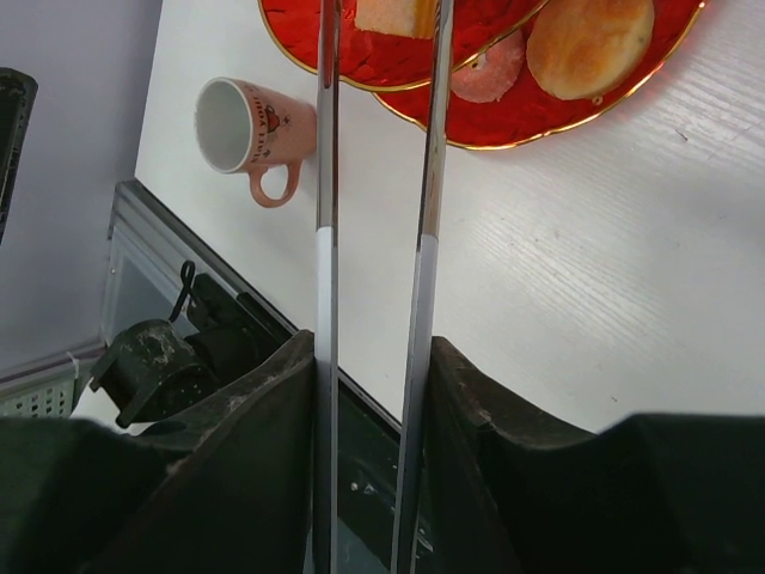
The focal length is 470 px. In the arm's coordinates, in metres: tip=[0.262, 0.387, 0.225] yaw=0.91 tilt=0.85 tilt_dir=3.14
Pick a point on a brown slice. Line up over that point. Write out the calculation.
Brown slice: at (586, 47)
Where the gripper would land: (553, 252)
Gap right in the picture ~ 0.021 m
Gap up in the picture ~ 0.115 m
Picture right, in the arm's axes = (cos(yaw), sin(yaw)) = (cos(0.91), sin(0.91)) = (0.614, 0.790)
Picture up, in the arm's axes = (-sin(yaw), cos(yaw)) = (-0.790, 0.614)
Move = gap right * picture right + gap up * picture up = 0.021 * (0.614, 0.790) + 0.115 * (-0.790, 0.614) = (-0.078, 0.087) m
Goal = tip + move = (0.262, 0.387) + (-0.078, 0.087) = (0.184, 0.474) m
Distance to move = sqrt((-0.078)**2 + 0.087**2) = 0.117 m
Lined up before the move (within 0.02 m)? 0.117 >= 0.02, so no
